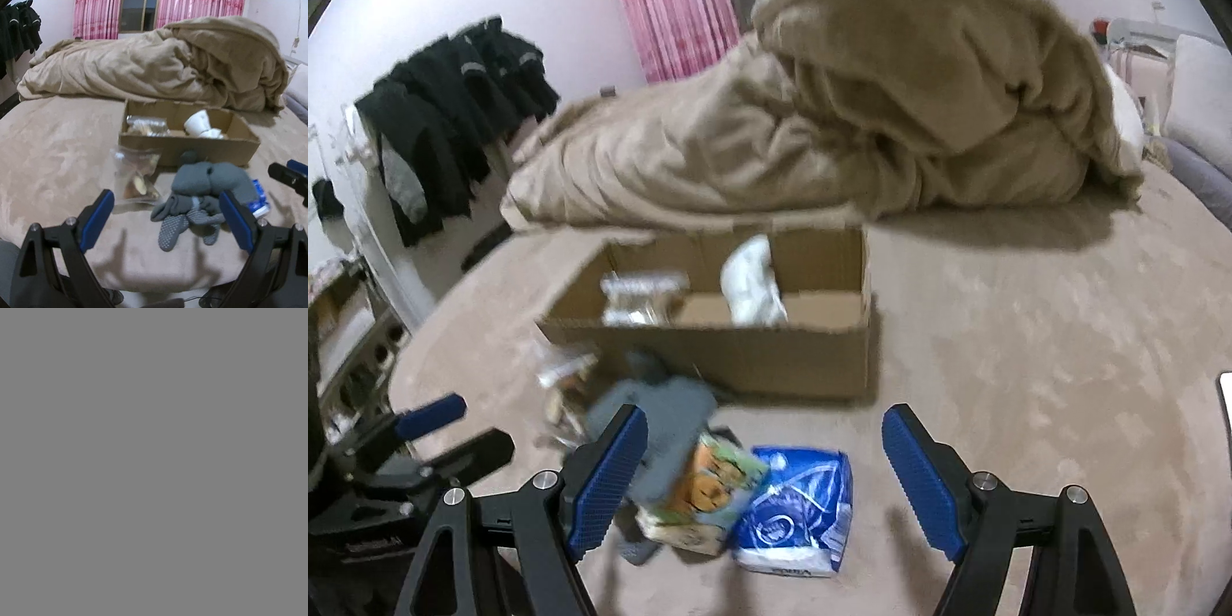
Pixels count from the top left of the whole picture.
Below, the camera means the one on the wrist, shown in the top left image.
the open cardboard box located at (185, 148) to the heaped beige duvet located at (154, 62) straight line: 29.3 cm
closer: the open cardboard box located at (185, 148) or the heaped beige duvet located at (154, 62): the open cardboard box
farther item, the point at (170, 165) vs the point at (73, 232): the point at (170, 165)
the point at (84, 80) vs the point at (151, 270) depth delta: 27.5 cm
